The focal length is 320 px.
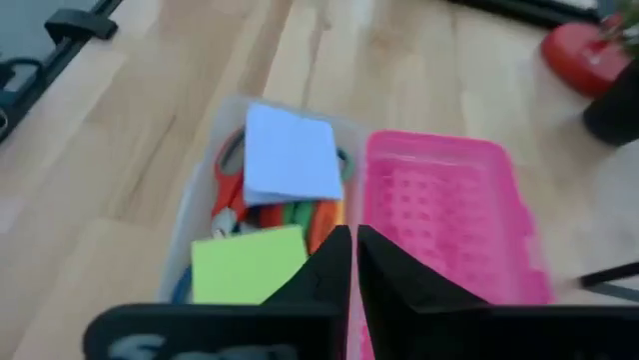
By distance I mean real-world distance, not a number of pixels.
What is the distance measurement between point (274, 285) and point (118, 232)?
12.9 centimetres

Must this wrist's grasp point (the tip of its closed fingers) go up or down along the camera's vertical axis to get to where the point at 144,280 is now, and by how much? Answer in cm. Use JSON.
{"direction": "down", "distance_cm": 5.1}

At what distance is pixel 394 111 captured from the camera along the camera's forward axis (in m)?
0.364

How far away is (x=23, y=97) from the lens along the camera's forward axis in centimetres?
27.9

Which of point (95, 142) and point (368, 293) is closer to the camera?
point (368, 293)

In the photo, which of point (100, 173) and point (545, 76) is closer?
point (100, 173)

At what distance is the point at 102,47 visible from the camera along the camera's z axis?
0.325 meters

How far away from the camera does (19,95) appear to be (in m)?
0.280

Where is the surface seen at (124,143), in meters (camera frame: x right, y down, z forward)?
(-0.169, -0.033, 0.277)

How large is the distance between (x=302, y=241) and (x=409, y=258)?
15.3 centimetres

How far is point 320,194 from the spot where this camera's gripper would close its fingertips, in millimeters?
139

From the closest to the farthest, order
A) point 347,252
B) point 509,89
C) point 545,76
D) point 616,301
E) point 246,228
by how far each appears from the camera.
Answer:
point 347,252, point 246,228, point 616,301, point 509,89, point 545,76

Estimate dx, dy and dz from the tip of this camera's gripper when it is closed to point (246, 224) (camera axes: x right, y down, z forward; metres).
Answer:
(-0.068, 0.014, 0.141)

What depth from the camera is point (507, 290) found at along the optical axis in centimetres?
26.1

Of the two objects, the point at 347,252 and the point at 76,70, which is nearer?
the point at 347,252

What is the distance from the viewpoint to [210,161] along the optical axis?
26.3cm

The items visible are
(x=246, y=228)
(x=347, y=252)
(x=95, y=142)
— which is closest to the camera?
(x=347, y=252)

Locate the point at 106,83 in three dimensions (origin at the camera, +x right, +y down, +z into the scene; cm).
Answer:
(-20.3, -9.4, 30.5)

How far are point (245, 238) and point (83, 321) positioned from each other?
0.116m

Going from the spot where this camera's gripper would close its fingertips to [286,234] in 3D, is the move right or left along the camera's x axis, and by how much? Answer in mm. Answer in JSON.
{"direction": "left", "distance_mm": 35}

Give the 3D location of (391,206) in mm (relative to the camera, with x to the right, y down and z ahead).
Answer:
(65, 22, 295)

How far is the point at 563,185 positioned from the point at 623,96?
130 mm

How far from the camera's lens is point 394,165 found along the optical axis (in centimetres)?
31.9

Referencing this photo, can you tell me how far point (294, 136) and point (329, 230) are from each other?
8.0 cm

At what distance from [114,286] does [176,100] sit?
0.573ft

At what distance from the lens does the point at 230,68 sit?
0.346 m

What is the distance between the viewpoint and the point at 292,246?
0.733ft
